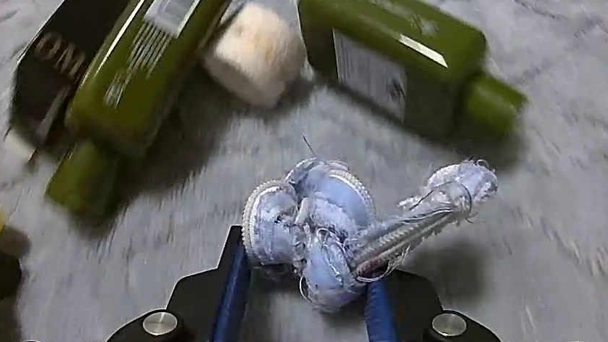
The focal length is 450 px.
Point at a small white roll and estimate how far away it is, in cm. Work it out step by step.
Location: (254, 59)
Endpoints: (224, 30), (290, 83)
Apparent size = √((290 − 224)² + (83 − 30)²) = 85 px
Real size ≈ 3.0 cm
Distance = focal length × real size ÷ apparent size = 450 × 3.0 ÷ 85 = 15.9 cm
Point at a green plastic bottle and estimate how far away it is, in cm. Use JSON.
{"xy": [403, 55], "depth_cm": 13.0}
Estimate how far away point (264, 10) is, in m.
0.158
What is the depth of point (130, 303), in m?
0.126
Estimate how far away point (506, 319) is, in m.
0.104
